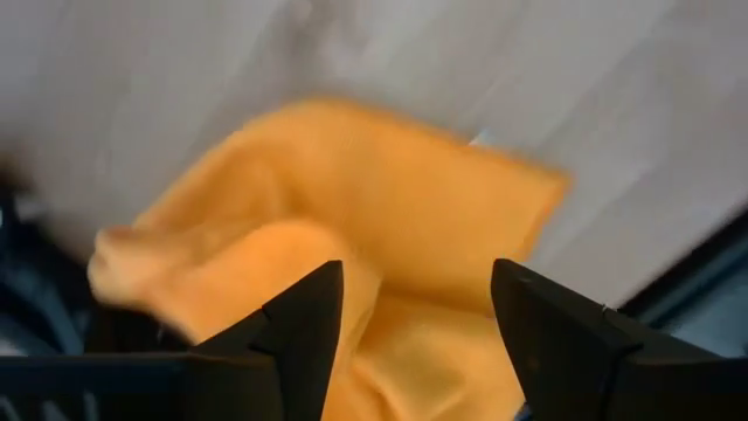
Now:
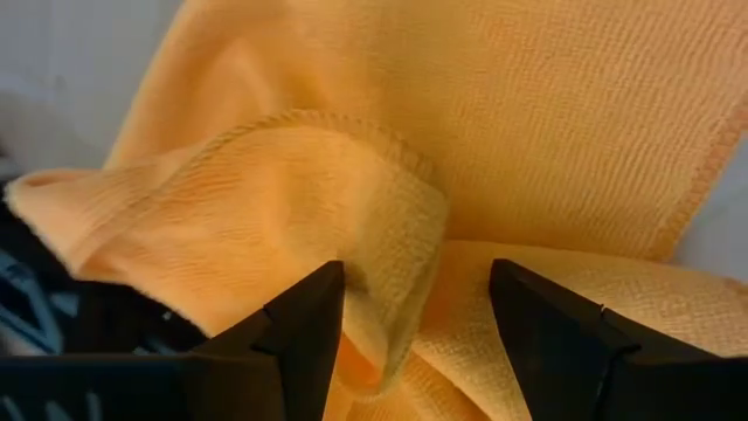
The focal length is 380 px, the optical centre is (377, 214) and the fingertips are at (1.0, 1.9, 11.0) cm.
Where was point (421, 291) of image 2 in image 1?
[359, 330]
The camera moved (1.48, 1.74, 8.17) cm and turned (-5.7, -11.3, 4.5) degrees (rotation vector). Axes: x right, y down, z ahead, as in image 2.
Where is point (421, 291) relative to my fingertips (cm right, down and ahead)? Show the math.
Same point in image 1: (359, 330)
Lens distortion: small, but the shift is too small to rely on once the turn is undone
Depth ≈ 10.2 cm
Right of the camera = (x - centre x) * depth / focal length = (421 - 377) * 10.2 / 380 = 1.2 cm
Down from the camera = (y - centre y) * depth / focal length = (291 - 214) * 10.2 / 380 = 2.1 cm
Offset = (right, down, depth) - fingertips = (1.2, 2.1, 10.2) - (1.0, 1.9, 11.0) = (0.2, 0.2, -0.8) cm
Between the fingers? yes
